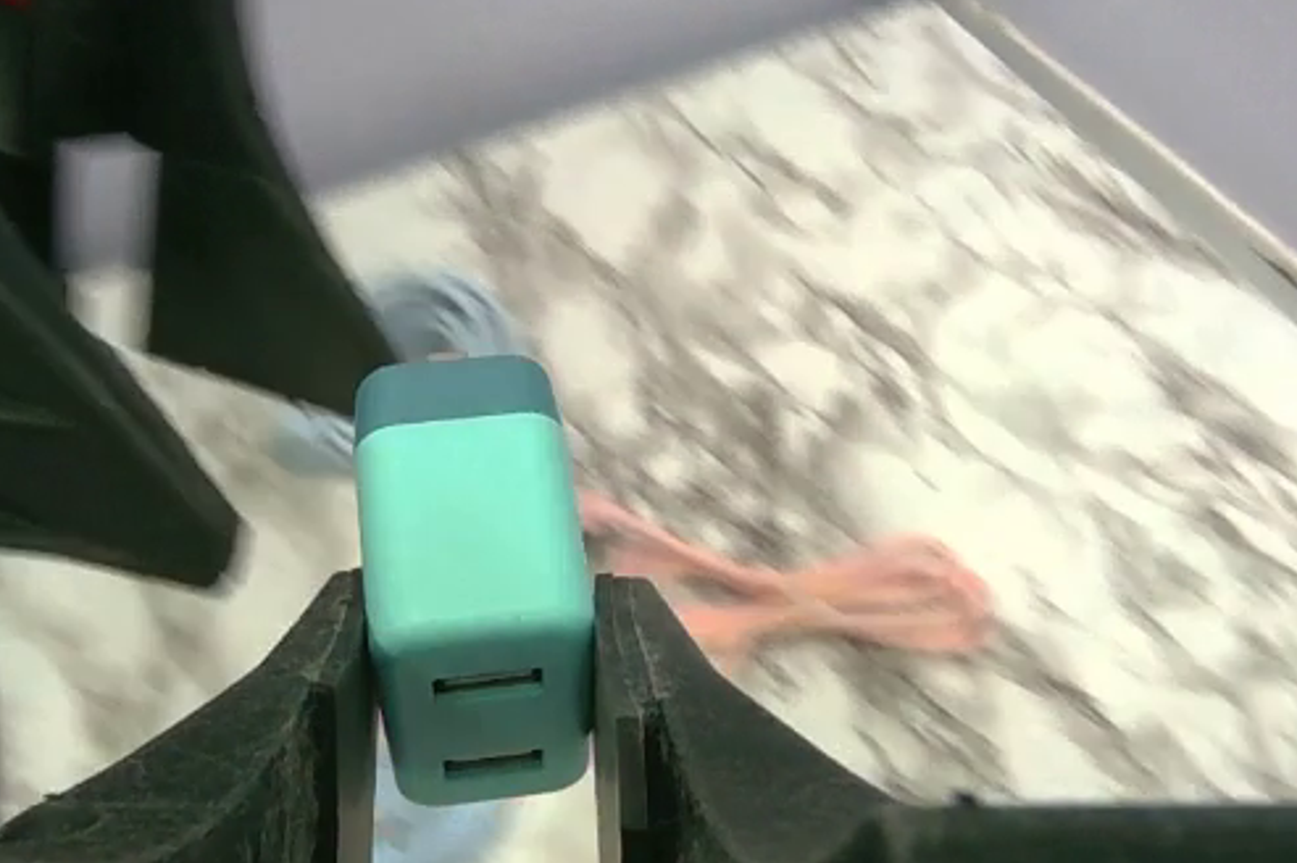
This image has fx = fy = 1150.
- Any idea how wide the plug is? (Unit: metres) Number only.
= 0.025
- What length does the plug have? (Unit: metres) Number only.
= 0.055
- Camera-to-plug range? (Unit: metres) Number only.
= 0.126
